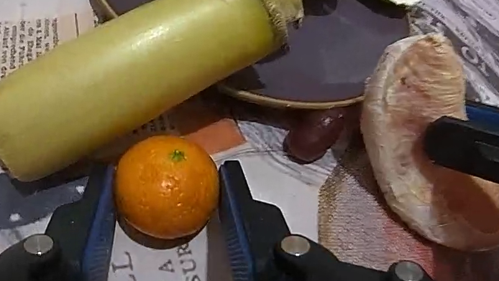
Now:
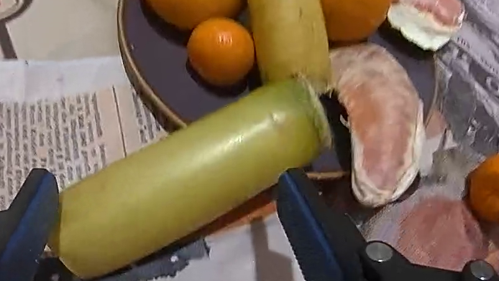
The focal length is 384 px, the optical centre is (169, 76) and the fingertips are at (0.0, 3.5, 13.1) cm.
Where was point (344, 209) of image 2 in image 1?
[314, 146]
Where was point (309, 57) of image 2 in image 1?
out of view
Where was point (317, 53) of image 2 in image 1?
out of view
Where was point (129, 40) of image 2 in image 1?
out of view
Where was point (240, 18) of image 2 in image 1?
out of view
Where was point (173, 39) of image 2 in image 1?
out of view
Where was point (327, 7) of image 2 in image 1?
out of view
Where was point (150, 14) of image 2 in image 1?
out of view
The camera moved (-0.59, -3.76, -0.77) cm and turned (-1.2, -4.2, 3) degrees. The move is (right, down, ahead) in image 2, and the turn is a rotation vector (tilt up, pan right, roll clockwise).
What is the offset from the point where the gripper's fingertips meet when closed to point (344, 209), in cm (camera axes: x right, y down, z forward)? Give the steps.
Match in image 1: (314, 146)
Lens distortion: too large to triangulate
Depth ≈ 15.4 cm
Right of the camera ≈ 8.0 cm
Down from the camera ≈ 6.0 cm
Offset = (right, down, depth) - fingertips = (8.0, 6.0, 15.4) - (0.0, 3.5, 13.1) = (8.0, 2.5, 2.3) cm
Would closing now pinch that exact spot? no
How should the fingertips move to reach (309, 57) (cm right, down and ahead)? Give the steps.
Match in image 1: out of view, so can't triangulate
Depth ≈ 16.0 cm
Right of the camera ≈ 6.1 cm
Down from the camera ≈ -0.8 cm
Offset = (right, down, depth) - fingertips = (6.1, -0.8, 16.0) - (0.0, 3.5, 13.1) = (6.1, -4.3, 2.9) cm
Would closing now pinch that exact spot? no
